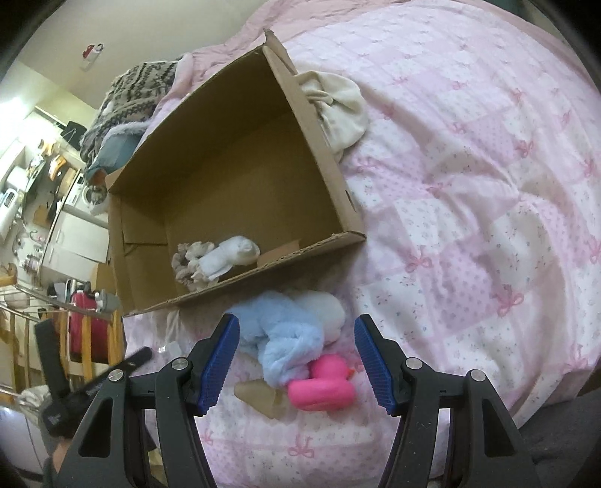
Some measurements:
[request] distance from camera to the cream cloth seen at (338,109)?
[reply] 244 millimeters
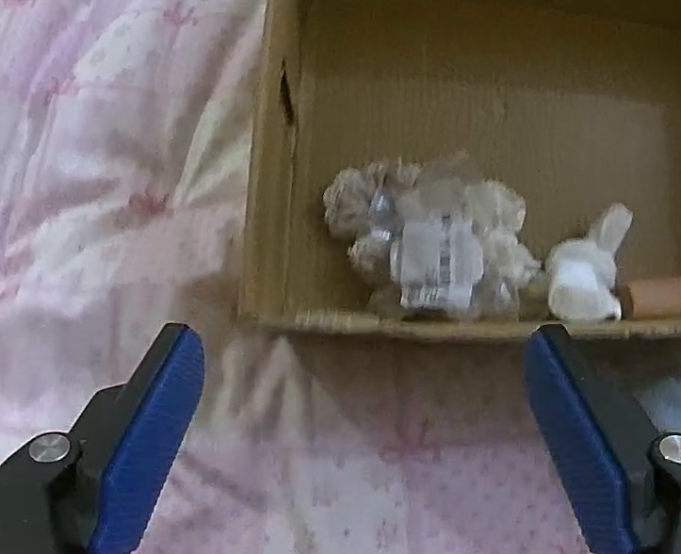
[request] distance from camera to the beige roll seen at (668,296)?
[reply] 258 millimeters
